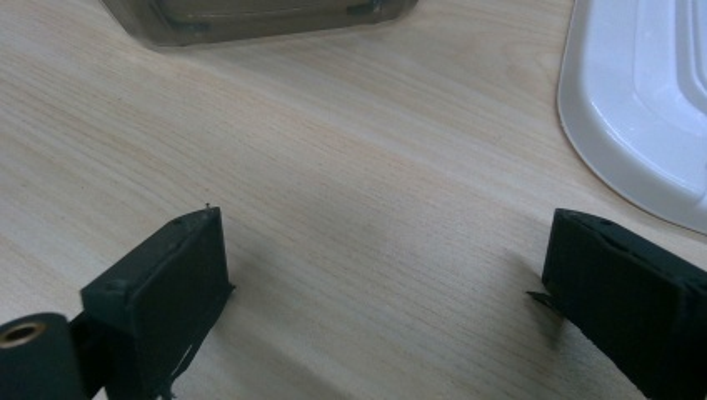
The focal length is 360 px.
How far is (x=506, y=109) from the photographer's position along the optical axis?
0.129 metres

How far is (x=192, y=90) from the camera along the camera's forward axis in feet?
0.434

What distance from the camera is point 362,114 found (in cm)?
12.8

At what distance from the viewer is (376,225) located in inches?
4.25

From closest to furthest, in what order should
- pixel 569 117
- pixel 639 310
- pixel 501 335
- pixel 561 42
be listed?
pixel 639 310 → pixel 501 335 → pixel 569 117 → pixel 561 42

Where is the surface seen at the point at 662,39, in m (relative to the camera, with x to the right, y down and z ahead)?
(0.115, -0.060, 0.133)

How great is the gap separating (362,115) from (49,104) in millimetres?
113

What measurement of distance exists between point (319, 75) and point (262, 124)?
0.097ft

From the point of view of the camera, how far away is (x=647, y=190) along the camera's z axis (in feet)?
0.346

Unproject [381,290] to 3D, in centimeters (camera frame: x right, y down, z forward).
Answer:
(0.8, 2.5, 9.9)

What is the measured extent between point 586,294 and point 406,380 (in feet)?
0.150

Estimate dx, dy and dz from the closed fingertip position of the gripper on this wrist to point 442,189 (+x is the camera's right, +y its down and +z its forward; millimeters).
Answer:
(19, -12, 1)

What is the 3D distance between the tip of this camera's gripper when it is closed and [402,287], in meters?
0.021

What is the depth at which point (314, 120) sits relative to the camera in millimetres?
126

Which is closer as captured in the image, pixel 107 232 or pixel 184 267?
pixel 184 267

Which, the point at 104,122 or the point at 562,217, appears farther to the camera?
the point at 104,122

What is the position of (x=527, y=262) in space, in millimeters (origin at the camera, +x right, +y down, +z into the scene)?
(50, 18, 103)

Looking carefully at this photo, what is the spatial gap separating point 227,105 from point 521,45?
0.117 metres

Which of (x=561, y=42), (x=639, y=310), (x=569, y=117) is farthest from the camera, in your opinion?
(x=561, y=42)

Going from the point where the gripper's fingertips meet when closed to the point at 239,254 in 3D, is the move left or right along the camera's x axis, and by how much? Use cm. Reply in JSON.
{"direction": "left", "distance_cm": 4.1}

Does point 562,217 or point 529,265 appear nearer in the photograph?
point 562,217

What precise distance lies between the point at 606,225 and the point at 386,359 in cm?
5.9

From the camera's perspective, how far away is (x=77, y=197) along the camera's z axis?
0.367ft

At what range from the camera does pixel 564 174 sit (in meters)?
0.116

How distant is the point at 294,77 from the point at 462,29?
7.3 centimetres

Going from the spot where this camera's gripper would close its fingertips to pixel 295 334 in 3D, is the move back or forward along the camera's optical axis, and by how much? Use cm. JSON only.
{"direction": "back", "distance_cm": 1.9}

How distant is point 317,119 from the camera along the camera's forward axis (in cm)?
12.6
